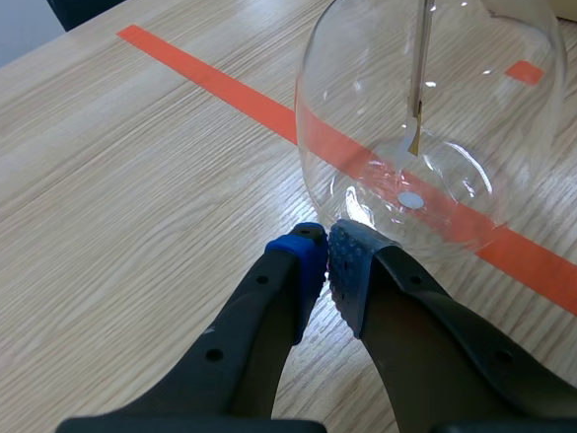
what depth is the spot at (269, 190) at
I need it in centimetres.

around 20.6 centimeters

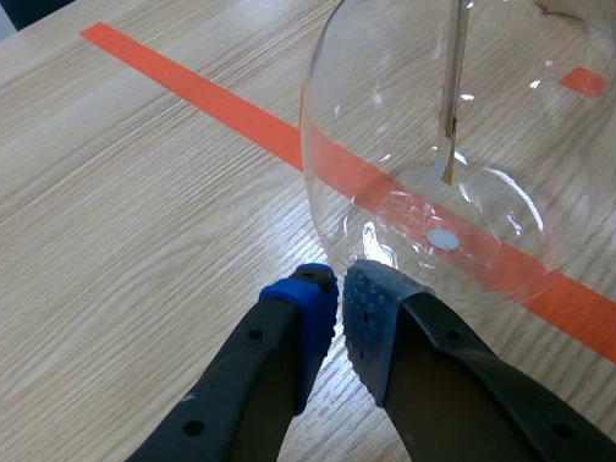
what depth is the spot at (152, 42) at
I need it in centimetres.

around 33.8 centimeters

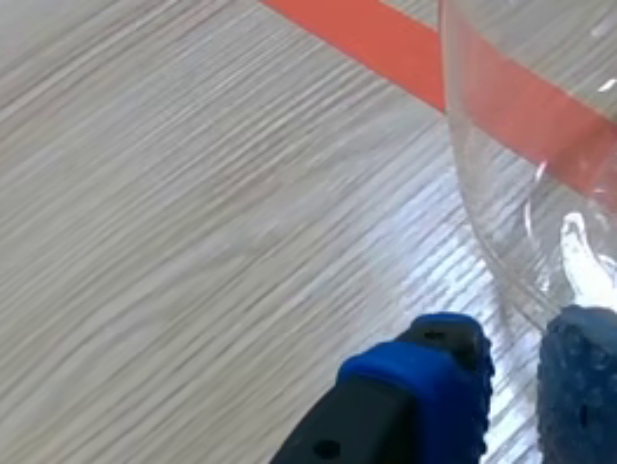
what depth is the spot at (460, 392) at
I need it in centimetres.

around 12.1 centimeters

